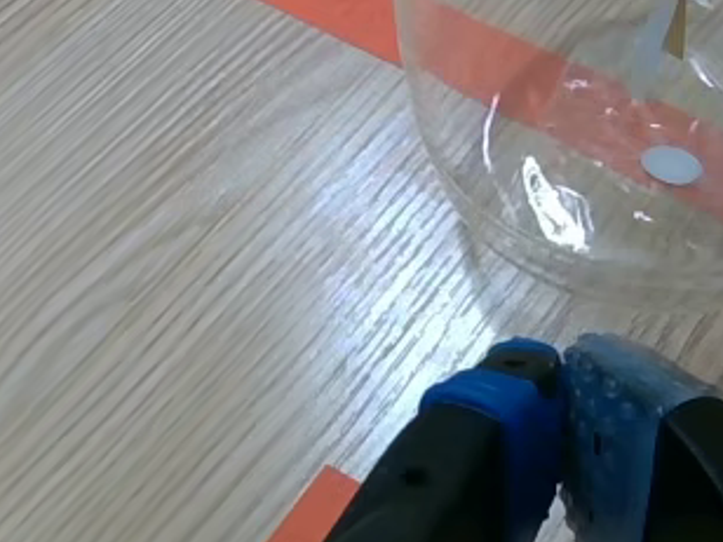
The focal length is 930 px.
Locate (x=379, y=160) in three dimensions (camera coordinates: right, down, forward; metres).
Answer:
(0.004, -0.023, 0.203)

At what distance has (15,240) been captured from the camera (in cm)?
21.7

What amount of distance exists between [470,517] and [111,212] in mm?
143

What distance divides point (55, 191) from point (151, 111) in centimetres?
2.9

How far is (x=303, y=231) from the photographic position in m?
0.197

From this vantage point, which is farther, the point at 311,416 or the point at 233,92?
the point at 233,92

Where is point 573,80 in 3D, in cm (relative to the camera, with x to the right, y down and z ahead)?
(4.6, -4.1, 19.9)

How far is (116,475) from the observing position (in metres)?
0.177

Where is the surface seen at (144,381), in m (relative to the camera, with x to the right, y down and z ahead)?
(-0.042, 0.022, 0.187)

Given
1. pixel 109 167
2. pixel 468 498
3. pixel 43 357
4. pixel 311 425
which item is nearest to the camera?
pixel 468 498

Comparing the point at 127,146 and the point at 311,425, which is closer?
the point at 311,425

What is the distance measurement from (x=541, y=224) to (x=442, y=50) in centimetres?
5.6

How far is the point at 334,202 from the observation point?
19.9cm

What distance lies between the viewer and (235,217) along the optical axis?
0.670ft

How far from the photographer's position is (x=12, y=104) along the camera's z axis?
24.3cm

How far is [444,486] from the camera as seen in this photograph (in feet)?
0.292

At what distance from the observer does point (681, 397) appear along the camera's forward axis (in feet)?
0.326

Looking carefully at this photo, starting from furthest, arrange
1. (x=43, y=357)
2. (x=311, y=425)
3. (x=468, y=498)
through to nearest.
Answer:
1. (x=43, y=357)
2. (x=311, y=425)
3. (x=468, y=498)

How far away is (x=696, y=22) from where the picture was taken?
0.201 meters

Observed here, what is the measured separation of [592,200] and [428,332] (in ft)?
0.140

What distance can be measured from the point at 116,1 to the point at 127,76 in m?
0.029
